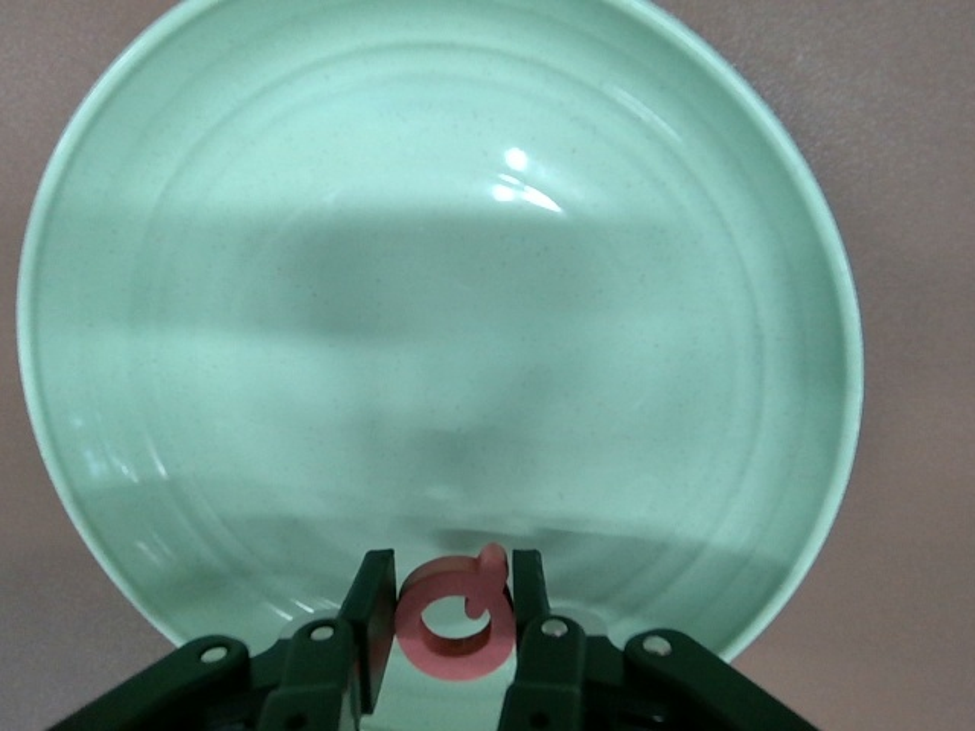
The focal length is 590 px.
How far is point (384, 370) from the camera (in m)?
0.16
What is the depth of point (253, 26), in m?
0.12
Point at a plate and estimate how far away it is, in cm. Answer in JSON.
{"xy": [442, 305], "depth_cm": 15.1}
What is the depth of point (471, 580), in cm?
14.1
